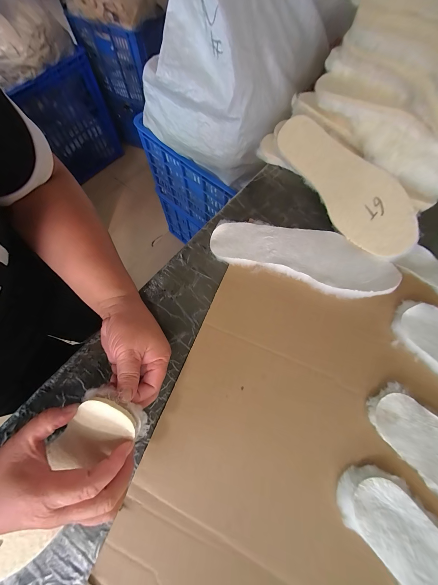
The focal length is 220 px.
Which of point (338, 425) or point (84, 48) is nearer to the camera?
point (338, 425)

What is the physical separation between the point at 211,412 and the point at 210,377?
0.141 ft

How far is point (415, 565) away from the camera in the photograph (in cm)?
22.2

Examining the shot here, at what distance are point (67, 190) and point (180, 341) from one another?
0.803ft

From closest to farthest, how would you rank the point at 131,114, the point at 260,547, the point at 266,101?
the point at 260,547, the point at 266,101, the point at 131,114

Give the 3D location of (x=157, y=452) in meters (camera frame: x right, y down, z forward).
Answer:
(-0.077, 0.199, 0.275)

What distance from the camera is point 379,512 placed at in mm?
236

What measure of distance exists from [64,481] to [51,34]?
60.08 inches

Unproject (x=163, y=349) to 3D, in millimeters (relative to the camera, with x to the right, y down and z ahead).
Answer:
(-64, 66, 257)

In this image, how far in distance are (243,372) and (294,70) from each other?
0.65 m

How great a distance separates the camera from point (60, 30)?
0.94m

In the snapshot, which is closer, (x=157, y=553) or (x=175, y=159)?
(x=157, y=553)

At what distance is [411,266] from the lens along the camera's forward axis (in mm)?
349

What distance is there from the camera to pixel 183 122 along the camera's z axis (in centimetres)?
58.0

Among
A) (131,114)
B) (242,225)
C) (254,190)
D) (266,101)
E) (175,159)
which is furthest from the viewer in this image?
(131,114)

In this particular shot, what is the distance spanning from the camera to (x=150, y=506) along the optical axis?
0.844 feet

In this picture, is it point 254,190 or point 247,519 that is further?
point 254,190

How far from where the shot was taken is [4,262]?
0.684 ft

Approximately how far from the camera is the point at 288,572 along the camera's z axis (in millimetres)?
236

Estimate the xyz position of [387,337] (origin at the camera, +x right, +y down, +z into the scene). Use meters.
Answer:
(0.237, 0.063, 0.311)

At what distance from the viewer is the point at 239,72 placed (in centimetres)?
44.9

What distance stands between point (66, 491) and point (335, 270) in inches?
15.38

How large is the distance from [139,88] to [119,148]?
43.9 centimetres
